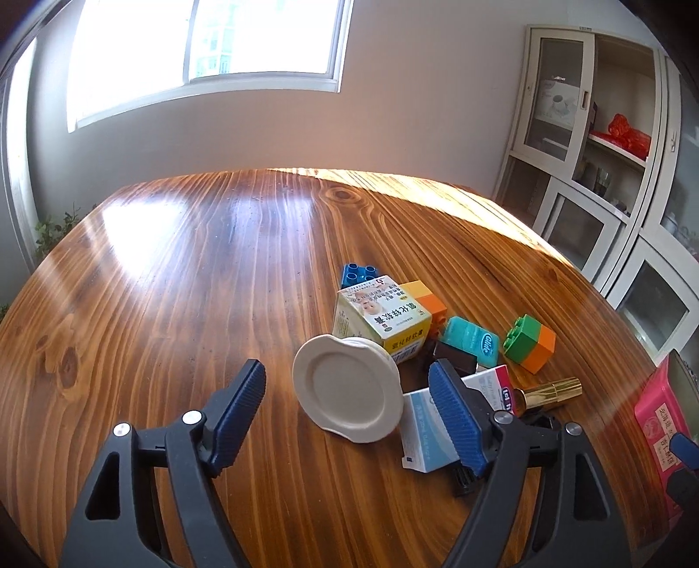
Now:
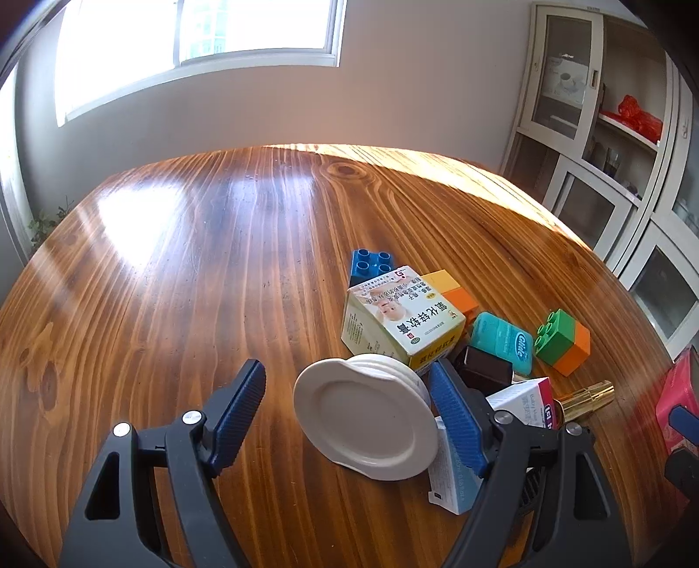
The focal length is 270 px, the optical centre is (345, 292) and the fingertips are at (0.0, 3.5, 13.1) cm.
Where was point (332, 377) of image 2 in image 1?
[323, 349]
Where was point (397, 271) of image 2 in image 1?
[378, 279]
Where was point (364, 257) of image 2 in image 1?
[353, 270]
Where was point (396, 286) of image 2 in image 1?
[376, 290]
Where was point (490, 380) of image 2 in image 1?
[456, 369]
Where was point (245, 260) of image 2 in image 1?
[253, 270]
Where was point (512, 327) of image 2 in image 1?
[480, 328]
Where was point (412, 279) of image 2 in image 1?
[389, 285]
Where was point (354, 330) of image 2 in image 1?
[342, 325]
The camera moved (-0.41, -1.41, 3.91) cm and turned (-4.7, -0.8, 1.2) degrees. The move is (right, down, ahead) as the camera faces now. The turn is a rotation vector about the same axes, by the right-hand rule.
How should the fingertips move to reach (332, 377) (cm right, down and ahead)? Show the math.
In image 1: (323, 349)
Lens distortion: small
Corrected for the turn = (323, 349) rotated by (4.7, 0.8, -1.2) degrees = (328, 327)
Shift in y = 327 - 377 = -50 px
Pixels from centre = 327 - 292 = 35 px
Depth = (focal length * move down - pixels from centre * move ahead) / shift = (270 * (-1.41) - 35 * 3.91) / (-50) = (-380.7 - 136.85) / (-50) = -517.55 / (-50) = 10.4 cm
Right of the camera = (x - centre x) * depth / focal length = (332 - 345) * 10.4 / 270 = -0.5 cm
Down from the camera = (y - centre y) * depth / focal length = (377 - 292) * 10.4 / 270 = 3.3 cm
From the fingertips = (right, down, depth) - fingertips = (-0.5, 3.3, 10.4) - (0.0, 3.5, 13.1) = (-0.5, -0.2, -2.7) cm
Between the fingers? maybe
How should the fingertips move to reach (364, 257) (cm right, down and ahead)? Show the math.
In image 1: (353, 270)
Lens distortion: small
Corrected for the turn = (353, 270) rotated by (4.7, 0.8, -1.2) degrees = (356, 247)
Shift in y = 247 - 257 = -10 px
Pixels from centre = 247 - 292 = -45 px
Depth = (focal length * move down - pixels from centre * move ahead) / shift = (270 * (-1.41) - (-45) * 3.91) / (-10) = (-380.7 - (-175.95)) / (-10) = -204.75 / (-10) = 20.5 cm
Right of the camera = (x - centre x) * depth / focal length = (364 - 345) * 20.5 / 270 = 1.4 cm
Down from the camera = (y - centre y) * depth / focal length = (257 - 292) * 20.5 / 270 = -2.7 cm
From the fingertips = (right, down, depth) - fingertips = (1.4, -2.7, 20.5) - (0.0, 3.5, 13.1) = (1.4, -6.2, 7.4) cm
Between the fingers? no
